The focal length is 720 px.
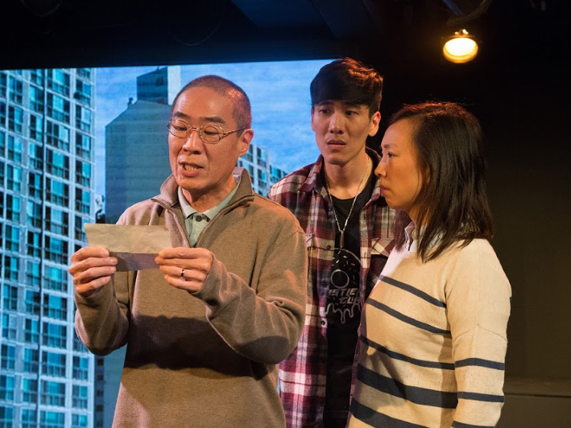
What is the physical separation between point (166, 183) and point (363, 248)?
0.90 m

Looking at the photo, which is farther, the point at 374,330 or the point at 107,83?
the point at 107,83

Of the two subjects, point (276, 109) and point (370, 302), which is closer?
point (370, 302)

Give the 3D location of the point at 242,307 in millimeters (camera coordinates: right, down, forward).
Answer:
(-97, 210, 1622)

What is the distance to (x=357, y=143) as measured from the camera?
2821 mm

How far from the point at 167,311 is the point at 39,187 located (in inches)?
125

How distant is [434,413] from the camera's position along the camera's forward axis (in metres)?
1.77

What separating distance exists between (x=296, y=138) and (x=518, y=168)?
4.64ft

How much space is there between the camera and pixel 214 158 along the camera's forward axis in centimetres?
192

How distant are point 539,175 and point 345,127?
2166 mm

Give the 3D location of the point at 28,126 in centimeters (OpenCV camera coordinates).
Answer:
(-168, -57, 474)

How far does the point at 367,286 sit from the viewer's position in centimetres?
260

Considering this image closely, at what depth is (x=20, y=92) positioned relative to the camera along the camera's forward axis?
4.72m

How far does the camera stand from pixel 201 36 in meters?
4.62

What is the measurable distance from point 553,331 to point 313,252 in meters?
2.35

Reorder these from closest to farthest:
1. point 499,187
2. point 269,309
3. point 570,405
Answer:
1. point 269,309
2. point 570,405
3. point 499,187

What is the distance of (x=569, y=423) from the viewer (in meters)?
3.73

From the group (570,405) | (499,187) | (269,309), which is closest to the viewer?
(269,309)

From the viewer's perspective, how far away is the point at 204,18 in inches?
184

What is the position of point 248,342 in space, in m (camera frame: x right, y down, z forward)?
(-0.08, 0.29, 1.64)

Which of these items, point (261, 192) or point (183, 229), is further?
point (261, 192)

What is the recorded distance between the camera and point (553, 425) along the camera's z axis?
3.75m

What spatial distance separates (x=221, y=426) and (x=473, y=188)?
885mm
